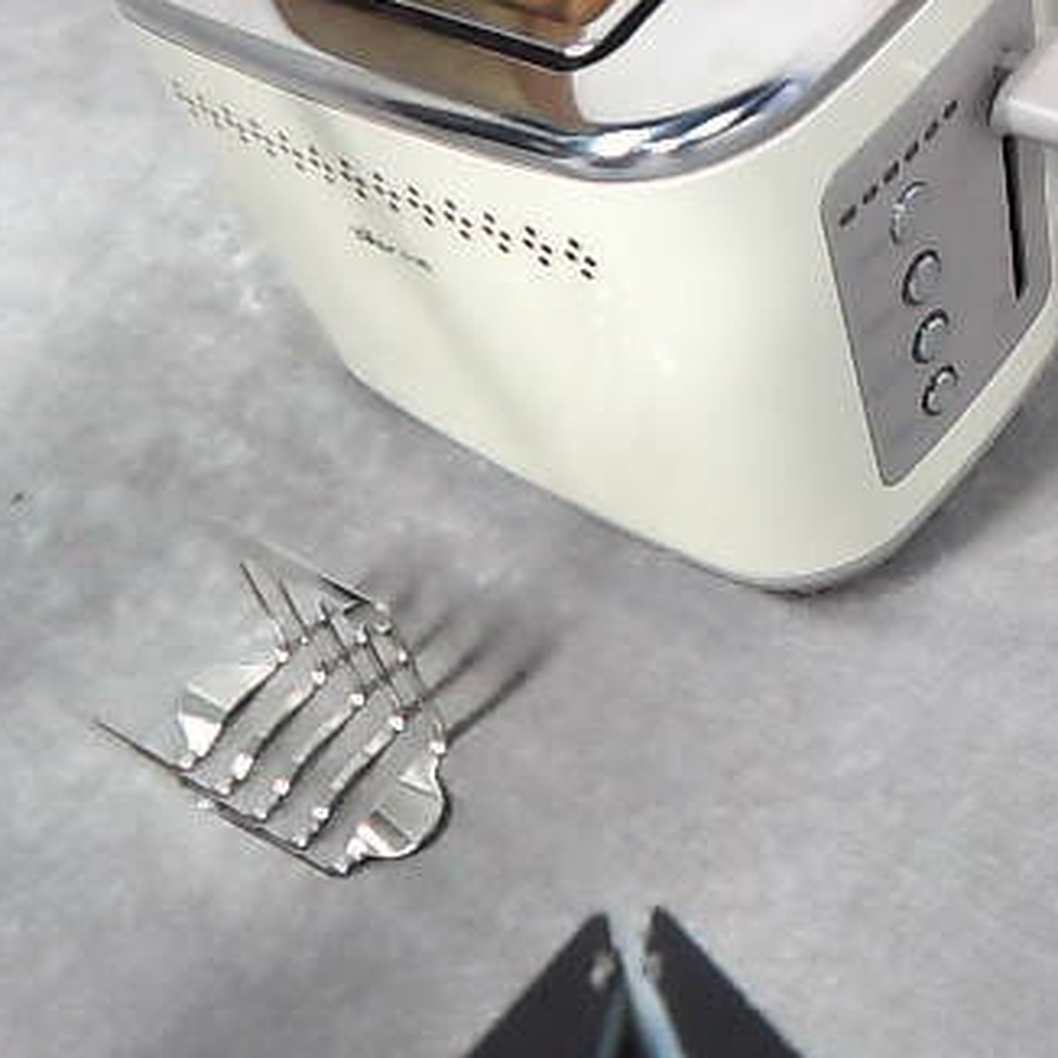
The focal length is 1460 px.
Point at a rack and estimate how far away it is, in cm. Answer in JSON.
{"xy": [319, 731], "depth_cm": 47.9}
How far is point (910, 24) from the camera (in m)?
0.313
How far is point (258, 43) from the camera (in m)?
0.367
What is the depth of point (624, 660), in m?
0.458
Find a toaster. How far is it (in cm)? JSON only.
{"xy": [605, 219], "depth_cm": 32.1}
